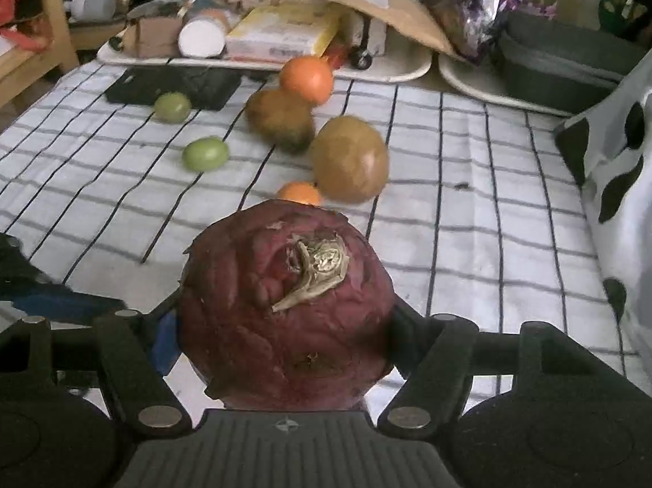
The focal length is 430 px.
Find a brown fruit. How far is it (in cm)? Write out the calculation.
Position in the image: (349, 156)
Endpoints: (341, 116), (358, 203)
Apparent size = sqrt((358 - 341)**2 + (203 - 116)**2) = 89 px
True size ~ 6.1 cm
Depth = focal length * true size / apparent size = 430 * 6.1 / 89 = 29.5 cm
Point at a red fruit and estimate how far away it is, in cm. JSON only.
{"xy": [267, 347], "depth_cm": 9.8}
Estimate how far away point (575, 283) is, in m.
0.23
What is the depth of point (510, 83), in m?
0.36
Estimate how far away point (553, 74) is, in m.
0.32
